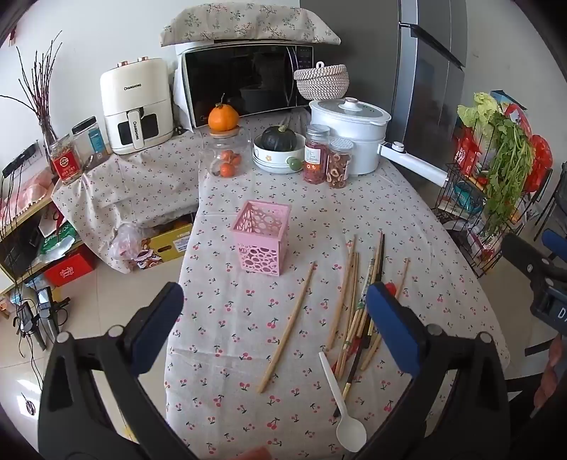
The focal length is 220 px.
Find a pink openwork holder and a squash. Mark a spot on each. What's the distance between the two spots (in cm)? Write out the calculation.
Pink openwork holder: at (260, 225), depth ≈ 38.5 cm
Squash: at (276, 138), depth ≈ 55.3 cm
Gap in the image plane ≈ 23.4 cm
Depth gap = 55.3 - 38.5 = 16.8 cm
Distance = sqrt(gap in the image plane^2 + depth gap^2) = sqrt(23.4^2 + 16.8^2) = 28.8 cm
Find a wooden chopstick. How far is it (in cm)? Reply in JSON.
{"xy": [296, 310], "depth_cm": 31.1}
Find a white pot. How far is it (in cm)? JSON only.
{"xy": [351, 119], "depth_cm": 45.5}
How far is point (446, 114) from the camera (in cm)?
77.8
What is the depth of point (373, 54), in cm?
55.5
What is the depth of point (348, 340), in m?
0.259
